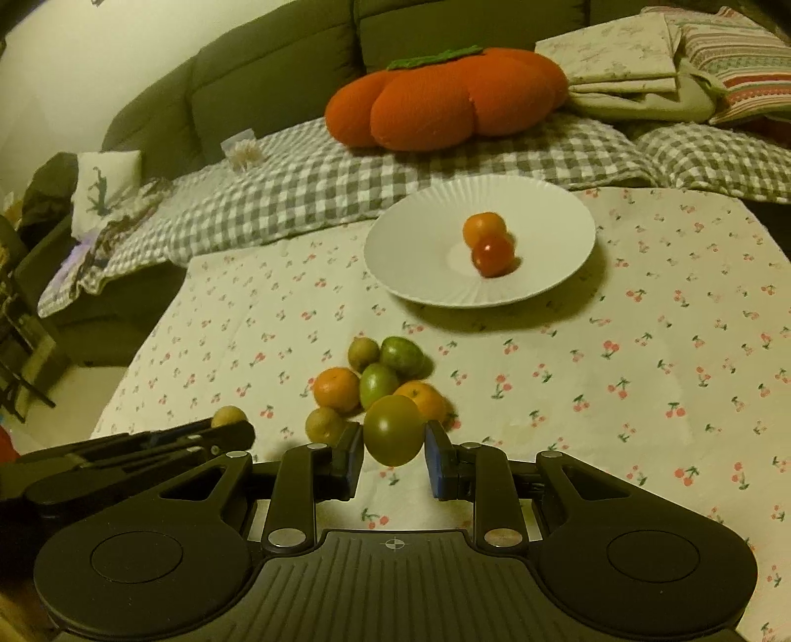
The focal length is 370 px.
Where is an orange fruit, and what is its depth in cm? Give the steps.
Location: (336, 388)
Endpoints: (313, 390), (358, 390)
Size in pixels = 358 − 313 = 45 px
Actual size ≈ 3.3 cm
Depth = focal length × actual size ÷ size in pixels = 370 × 3.3 ÷ 45 = 27.1 cm
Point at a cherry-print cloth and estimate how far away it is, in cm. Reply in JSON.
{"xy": [652, 366], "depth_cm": 21.2}
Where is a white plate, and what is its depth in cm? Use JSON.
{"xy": [416, 250], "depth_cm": 34.9}
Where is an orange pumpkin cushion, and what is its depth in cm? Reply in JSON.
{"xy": [498, 92], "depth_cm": 34.4}
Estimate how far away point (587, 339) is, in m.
0.245
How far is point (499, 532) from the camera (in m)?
0.059
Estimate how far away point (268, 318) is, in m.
0.373
